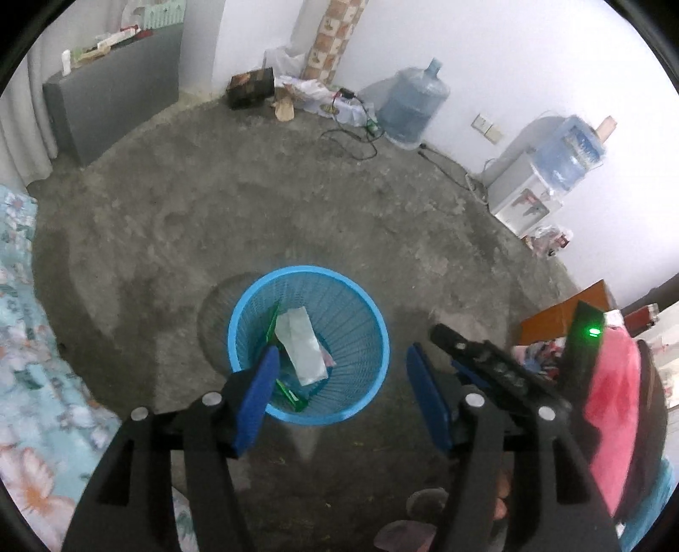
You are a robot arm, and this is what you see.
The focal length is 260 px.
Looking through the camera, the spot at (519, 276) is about 112.7 cm away.
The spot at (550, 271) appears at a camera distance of 134.6 cm.
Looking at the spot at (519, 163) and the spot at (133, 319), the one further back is the spot at (519, 163).
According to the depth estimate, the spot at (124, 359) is 43.7 cm from the camera.
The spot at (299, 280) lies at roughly 46.0 cm from the camera.
